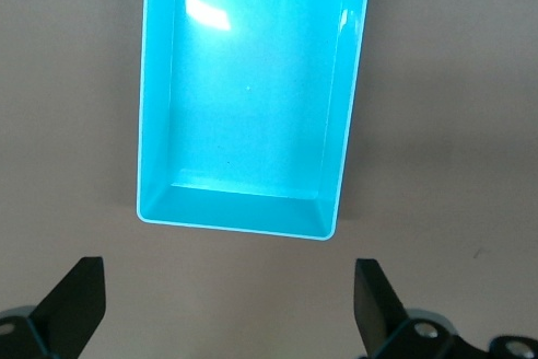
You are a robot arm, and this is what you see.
Query: I'd like to know the vertical offset, gripper frame, from my fingers' line to the blue container at pixel <254, 35>. Measure in m. Positive means up.
Result: 0.142
Query: In which direction and by how much should the end effector translate sideways to align with the blue container at pixel <254, 35>, in m? Count right as positive.
Result: 0.007
Query: Quick check: fingertips to the blue container at pixel <254, 35>, along the approach axis, how far, in m?
Result: 0.411
